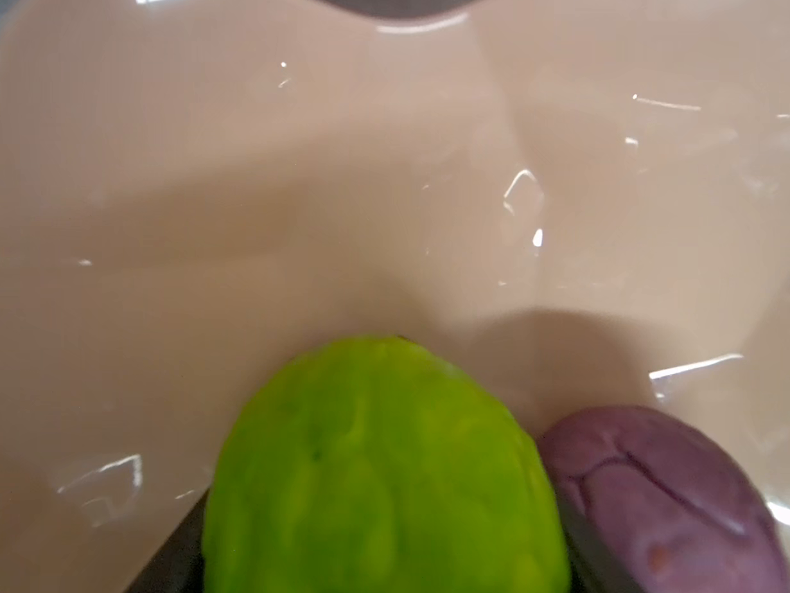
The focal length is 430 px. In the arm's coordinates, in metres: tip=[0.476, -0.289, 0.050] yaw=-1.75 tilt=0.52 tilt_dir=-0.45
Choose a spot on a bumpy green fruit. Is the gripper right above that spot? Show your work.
Bumpy green fruit: at (374, 491)
Spot straight below the gripper: (356, 441)
Error right in the picture ≈ -0.005 m, after correcting for the viewing angle (in raw pixels, the point is right of the landing spot)
Error up in the picture ≈ 0.017 m, after correcting for the viewing angle (in raw pixels, the point is below the landing spot)
Picture right, in the arm's axes = (cos(yaw), sin(yaw)) = (cos(-1.75), sin(-1.75)) = (-0.178, -0.984)
Picture up, in the arm's axes = (-sin(yaw), cos(yaw)) = (0.984, -0.178)
Move = error right * picture right + error up * picture up = -0.005 * (-0.178, -0.984) + 0.017 * (0.984, -0.178) = (0.018, 0.002) m
New position = tip + move = (0.476, -0.289) + (0.018, 0.002) = (0.494, -0.287) m
Distance to move = sqrt(0.018^2 + 0.002^2) = 0.018 m
Lined up (within 0.02 m)? 0.018 < 0.02, so yes
